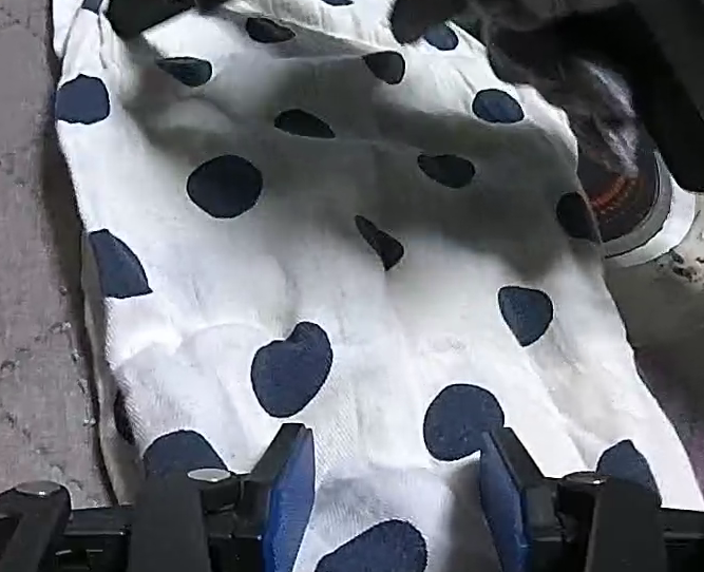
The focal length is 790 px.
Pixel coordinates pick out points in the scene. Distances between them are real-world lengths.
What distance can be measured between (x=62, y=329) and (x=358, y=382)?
0.074 m

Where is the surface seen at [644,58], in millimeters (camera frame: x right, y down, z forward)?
(82, -64, 203)

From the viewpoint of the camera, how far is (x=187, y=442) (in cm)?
15.9

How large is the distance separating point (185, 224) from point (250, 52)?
0.094 m

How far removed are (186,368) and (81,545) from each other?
78mm

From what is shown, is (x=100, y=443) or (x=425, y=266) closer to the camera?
(x=100, y=443)

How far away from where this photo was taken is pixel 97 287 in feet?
0.599

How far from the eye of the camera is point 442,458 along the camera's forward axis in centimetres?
17.5

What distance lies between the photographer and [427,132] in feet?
0.873

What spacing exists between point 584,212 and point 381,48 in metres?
0.104

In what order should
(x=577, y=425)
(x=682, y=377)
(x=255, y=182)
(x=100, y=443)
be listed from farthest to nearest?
(x=682, y=377) → (x=255, y=182) → (x=577, y=425) → (x=100, y=443)

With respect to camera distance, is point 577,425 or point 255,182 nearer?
point 577,425

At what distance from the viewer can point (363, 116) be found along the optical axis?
0.263m

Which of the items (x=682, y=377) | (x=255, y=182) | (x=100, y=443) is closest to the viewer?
(x=100, y=443)

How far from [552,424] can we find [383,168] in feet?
0.318

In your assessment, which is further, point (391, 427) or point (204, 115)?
point (204, 115)

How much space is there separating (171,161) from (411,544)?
4.92 inches

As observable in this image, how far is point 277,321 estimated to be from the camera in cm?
18.9

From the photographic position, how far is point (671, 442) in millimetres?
201

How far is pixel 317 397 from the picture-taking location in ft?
0.579

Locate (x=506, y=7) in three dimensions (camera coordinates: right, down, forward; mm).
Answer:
(41, -75, 199)

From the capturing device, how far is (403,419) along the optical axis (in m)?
0.178

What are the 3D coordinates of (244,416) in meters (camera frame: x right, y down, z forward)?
(-0.023, 0.028, 0.168)
